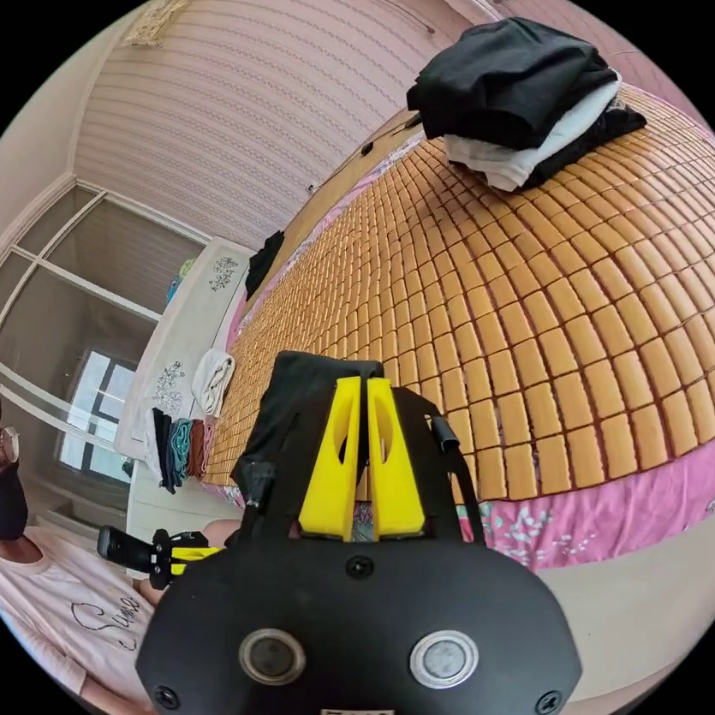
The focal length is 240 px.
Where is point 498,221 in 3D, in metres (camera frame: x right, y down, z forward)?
(0.170, -0.169, 0.239)

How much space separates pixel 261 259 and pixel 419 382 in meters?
1.808

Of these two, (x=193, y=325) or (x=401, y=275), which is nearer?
(x=401, y=275)

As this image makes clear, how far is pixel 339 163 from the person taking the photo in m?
1.464

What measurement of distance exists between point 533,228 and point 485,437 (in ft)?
0.746

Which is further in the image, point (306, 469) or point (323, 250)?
point (323, 250)

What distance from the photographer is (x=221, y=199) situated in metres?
1.609

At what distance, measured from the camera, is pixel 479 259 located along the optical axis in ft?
0.801

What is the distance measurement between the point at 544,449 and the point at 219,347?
1.818 meters

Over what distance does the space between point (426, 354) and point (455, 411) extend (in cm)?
7.3

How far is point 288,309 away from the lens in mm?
734

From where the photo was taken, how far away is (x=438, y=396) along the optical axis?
222 mm

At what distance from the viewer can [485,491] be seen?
0.152 meters

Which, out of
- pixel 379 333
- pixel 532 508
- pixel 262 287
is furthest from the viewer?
pixel 262 287

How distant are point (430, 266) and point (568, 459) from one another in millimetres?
268

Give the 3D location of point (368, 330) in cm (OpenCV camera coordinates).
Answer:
(1.6, -4.1, 35.5)

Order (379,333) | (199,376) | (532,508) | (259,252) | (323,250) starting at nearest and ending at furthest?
(532,508) → (379,333) → (323,250) → (199,376) → (259,252)

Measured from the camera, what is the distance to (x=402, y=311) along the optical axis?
0.309m

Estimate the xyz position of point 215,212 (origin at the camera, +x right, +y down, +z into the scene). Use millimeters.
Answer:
(-1240, -1292, 1702)

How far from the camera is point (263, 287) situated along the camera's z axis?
1367 mm

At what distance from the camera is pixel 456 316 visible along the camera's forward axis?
24.0 cm

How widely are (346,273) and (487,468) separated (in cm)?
45.3
